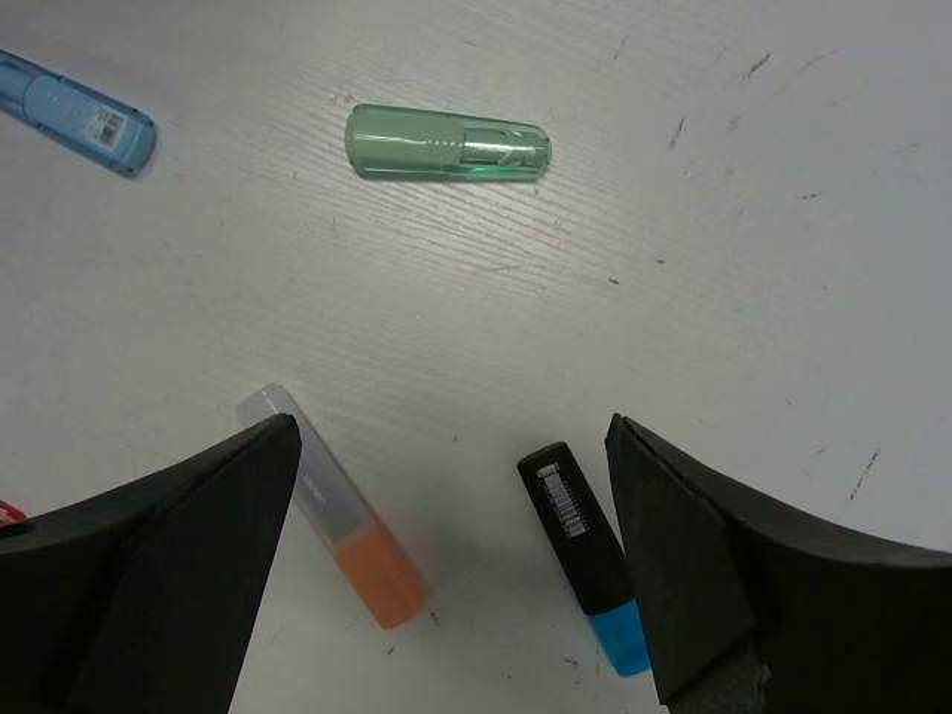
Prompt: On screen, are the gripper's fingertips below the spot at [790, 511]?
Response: No.

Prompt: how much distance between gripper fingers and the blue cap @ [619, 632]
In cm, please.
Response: About 15.7 cm.

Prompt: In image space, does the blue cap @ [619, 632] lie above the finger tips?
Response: No.

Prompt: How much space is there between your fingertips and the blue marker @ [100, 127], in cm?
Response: roughly 20.9 cm

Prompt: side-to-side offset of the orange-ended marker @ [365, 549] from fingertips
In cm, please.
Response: Best guess: 4.1 cm to the left.

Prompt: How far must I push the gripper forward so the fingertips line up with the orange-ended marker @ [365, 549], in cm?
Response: Roughly 1.4 cm ahead of the tips.

